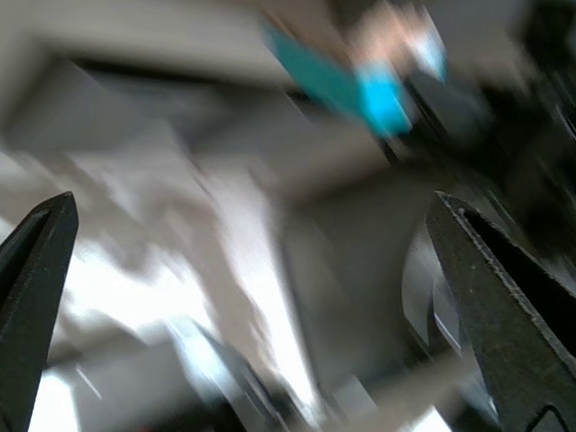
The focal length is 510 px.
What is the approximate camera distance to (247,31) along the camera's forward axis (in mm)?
650

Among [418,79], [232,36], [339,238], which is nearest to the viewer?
[418,79]

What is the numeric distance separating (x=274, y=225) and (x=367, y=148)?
0.984ft

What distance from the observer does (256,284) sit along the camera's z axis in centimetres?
113.5

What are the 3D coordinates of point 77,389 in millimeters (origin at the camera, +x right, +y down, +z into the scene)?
(-236, 195, 542)

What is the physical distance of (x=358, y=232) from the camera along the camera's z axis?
1.090 metres

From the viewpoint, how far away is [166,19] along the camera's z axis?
552 millimetres

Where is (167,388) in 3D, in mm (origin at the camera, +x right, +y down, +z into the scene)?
(-151, 216, 623)

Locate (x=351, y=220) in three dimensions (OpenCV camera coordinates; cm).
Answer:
(12.5, 0.9, 109.9)

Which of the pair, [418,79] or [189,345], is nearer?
[418,79]

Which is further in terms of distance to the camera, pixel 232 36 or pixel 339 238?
pixel 339 238

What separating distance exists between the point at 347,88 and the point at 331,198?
0.854 meters

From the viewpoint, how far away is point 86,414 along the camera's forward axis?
540 millimetres

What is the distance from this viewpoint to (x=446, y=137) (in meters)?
0.325

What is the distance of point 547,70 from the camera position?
13.41 inches

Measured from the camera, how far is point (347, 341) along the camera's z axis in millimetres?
1134

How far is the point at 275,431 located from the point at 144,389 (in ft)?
0.739

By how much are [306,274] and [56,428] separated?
0.736 metres

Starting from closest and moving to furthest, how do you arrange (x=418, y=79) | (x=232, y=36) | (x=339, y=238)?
(x=418, y=79) → (x=232, y=36) → (x=339, y=238)

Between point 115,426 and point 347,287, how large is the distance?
649 millimetres

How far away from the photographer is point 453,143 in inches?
12.87

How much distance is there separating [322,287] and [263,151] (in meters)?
0.346
